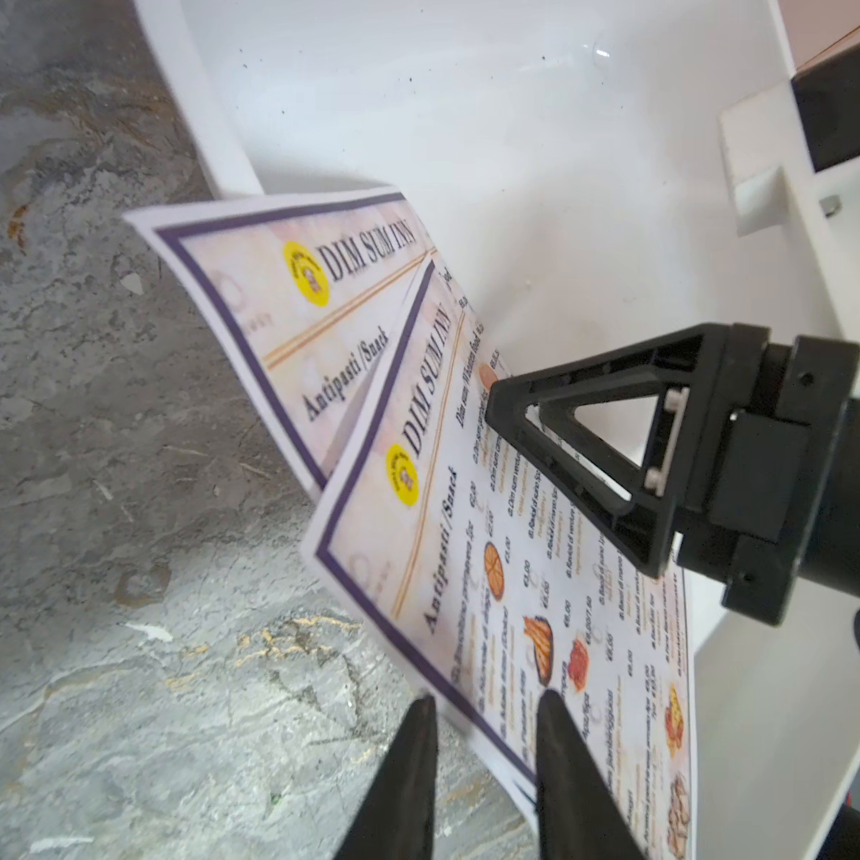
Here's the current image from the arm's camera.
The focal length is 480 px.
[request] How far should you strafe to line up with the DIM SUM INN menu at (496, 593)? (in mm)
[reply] Approximately 2 mm to the right.
